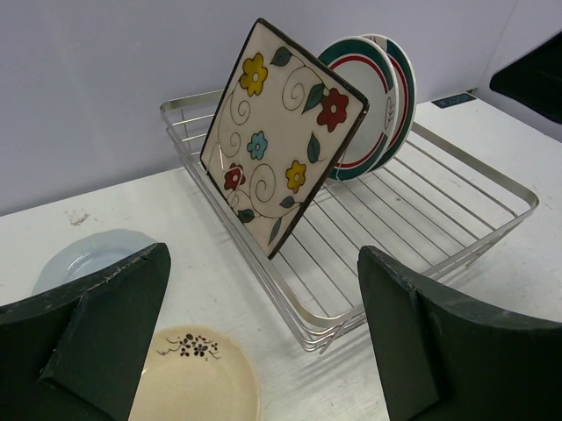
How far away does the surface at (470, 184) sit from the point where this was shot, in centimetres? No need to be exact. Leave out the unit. 56
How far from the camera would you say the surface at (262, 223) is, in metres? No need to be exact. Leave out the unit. 0.41
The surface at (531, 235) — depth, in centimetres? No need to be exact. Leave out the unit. 48
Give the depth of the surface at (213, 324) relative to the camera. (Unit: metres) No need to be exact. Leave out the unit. 0.38
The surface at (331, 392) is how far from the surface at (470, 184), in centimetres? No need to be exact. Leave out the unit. 41
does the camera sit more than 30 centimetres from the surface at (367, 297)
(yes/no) no
